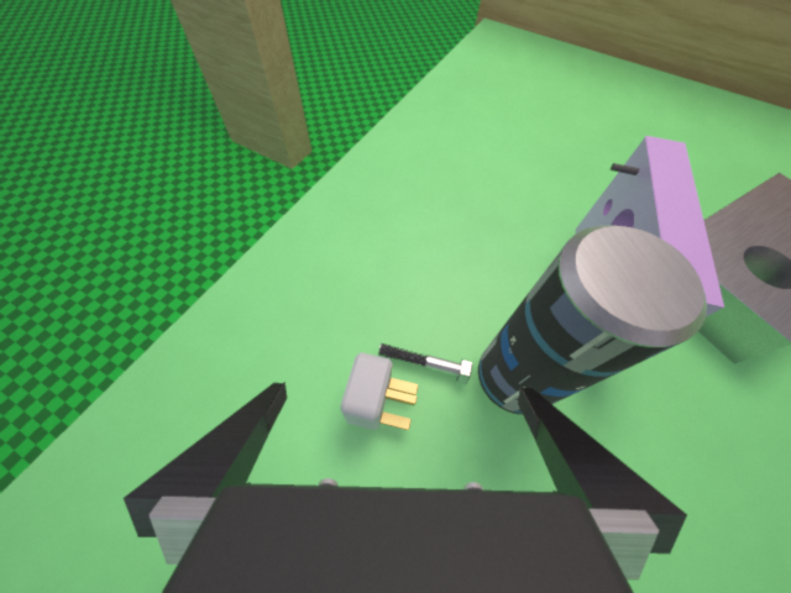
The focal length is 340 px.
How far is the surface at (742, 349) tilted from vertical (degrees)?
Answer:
0
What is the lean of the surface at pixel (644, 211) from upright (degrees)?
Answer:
0
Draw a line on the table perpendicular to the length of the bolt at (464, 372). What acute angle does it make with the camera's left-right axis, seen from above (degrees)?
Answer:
78
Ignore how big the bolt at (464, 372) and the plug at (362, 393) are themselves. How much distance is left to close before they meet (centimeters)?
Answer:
1.0
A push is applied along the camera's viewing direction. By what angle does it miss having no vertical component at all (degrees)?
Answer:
61
